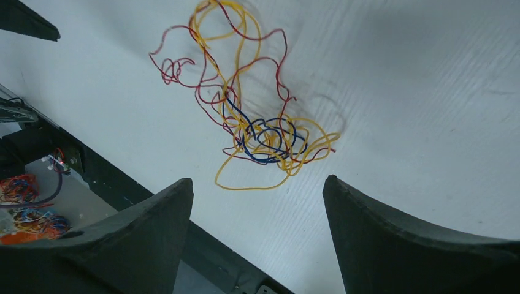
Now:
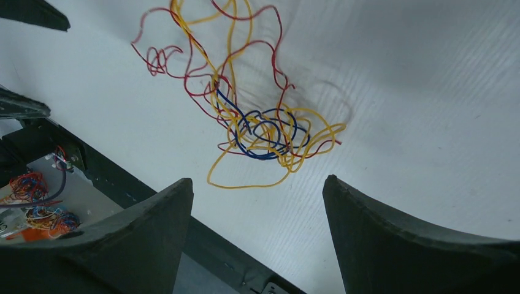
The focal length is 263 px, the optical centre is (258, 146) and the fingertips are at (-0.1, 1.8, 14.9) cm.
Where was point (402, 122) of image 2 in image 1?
[389, 133]
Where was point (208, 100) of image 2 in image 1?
[215, 108]
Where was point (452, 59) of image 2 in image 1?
[432, 80]
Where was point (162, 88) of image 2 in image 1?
[168, 96]
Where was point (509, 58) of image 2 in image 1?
[477, 82]
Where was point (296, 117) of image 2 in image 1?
[296, 126]
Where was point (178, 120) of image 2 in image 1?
[185, 126]
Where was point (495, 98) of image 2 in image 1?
[466, 115]
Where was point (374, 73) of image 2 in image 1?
[367, 88]
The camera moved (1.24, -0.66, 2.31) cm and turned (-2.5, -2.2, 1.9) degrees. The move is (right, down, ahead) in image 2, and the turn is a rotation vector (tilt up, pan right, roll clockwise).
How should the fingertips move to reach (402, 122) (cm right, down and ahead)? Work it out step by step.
Same point in image 1: (389, 133)
Lens distortion: small
With the camera's turn undone = (389, 133) rotated by (2.5, 2.2, -1.9) degrees = (402, 116)
Disparity in y = 116 - 122 = -6 px, too small to triangulate
Depth by eye ≈ 19.4 cm
Right of the camera = (x - centre x) * depth / focal length = (402 - 258) * 19.4 / 263 = 10.6 cm
Down from the camera = (y - centre y) * depth / focal length = (122 - 146) * 19.4 / 263 = -1.8 cm
Offset = (right, down, depth) - fingertips = (10.6, -1.8, 19.4) - (-0.1, 1.8, 14.9) = (10.7, -3.6, 4.5) cm
Would closing now pinch that exact spot? no
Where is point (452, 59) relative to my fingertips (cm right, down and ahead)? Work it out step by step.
Same point in image 1: (432, 80)
Lens distortion: small
With the camera's turn undone = (432, 80) rotated by (2.5, 2.2, -1.9) degrees = (447, 60)
Disparity in x = 447 - 452 = -5 px, too small to triangulate
Depth by eye ≈ 16.0 cm
Right of the camera ≈ 12.0 cm
Down from the camera ≈ -5.4 cm
Offset = (right, down, depth) - fingertips = (12.0, -5.4, 16.0) - (-0.1, 1.8, 14.9) = (12.1, -7.2, 1.1) cm
Would closing now pinch that exact spot? no
